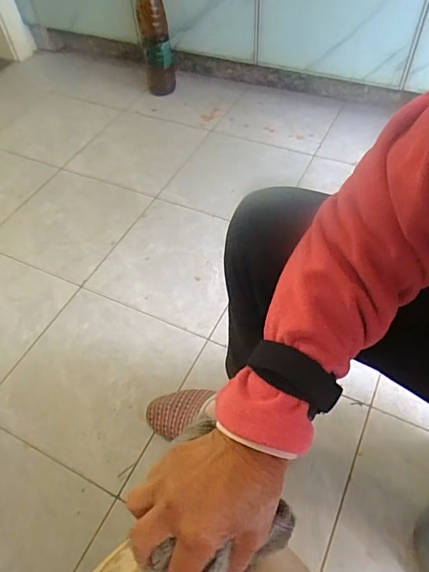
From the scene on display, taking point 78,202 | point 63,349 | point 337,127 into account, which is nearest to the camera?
point 63,349

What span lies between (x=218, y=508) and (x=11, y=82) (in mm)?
1543

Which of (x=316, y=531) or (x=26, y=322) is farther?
(x=26, y=322)

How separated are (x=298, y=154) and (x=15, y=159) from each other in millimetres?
797

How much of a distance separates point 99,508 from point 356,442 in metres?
0.410

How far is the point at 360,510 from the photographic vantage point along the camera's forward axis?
0.628 meters

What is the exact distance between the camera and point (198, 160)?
1.121m

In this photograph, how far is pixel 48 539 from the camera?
0.629 m

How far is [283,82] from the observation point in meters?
1.337

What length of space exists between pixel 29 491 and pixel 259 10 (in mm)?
1291

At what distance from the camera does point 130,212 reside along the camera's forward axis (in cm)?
104.3

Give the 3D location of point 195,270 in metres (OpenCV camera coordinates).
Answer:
(-0.042, -0.033, 0.919)

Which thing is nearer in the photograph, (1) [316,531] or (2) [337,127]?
(1) [316,531]

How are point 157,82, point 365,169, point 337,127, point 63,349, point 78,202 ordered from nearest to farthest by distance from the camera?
point 365,169 → point 63,349 → point 78,202 → point 337,127 → point 157,82

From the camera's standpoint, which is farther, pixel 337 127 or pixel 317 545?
pixel 337 127

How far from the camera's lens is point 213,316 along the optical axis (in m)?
0.841

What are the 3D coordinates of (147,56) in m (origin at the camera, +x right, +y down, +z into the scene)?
(-0.202, -0.687, 1.270)

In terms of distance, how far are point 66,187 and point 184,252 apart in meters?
0.417

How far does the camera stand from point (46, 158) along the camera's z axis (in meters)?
1.218

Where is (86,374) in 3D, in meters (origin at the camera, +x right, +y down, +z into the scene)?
(-0.239, 0.165, 0.793)

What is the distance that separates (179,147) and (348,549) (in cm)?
96.4

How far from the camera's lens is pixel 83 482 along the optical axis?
0.674 metres

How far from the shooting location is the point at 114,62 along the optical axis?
155.3cm
